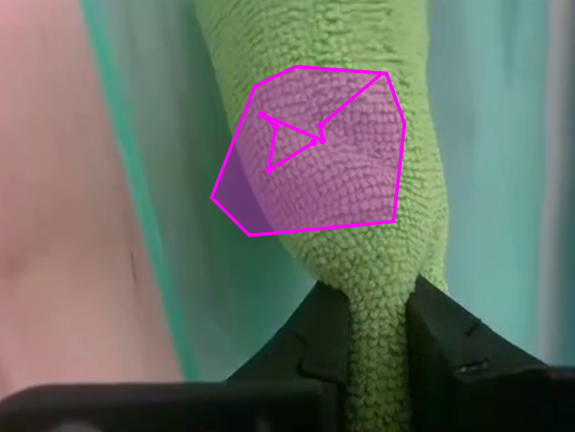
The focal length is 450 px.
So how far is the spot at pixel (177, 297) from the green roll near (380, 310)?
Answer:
7.2cm.
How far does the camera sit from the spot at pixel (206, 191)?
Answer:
13.3cm.
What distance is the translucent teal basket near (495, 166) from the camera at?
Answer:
18.7cm.
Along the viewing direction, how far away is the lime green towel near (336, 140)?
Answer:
9.3cm.
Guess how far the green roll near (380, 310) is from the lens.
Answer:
8.5cm.
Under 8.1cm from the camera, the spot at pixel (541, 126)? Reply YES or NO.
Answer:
NO.
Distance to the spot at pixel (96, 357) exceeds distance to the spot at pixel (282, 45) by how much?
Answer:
3.4cm.
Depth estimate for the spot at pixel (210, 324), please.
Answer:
14.3cm.
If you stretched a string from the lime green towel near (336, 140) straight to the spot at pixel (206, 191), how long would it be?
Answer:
5.3cm.
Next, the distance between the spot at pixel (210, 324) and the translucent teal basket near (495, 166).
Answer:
13.3cm.
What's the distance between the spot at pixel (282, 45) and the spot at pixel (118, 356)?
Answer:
9.7cm.
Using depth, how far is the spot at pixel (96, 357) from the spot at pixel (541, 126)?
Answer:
19.7cm.
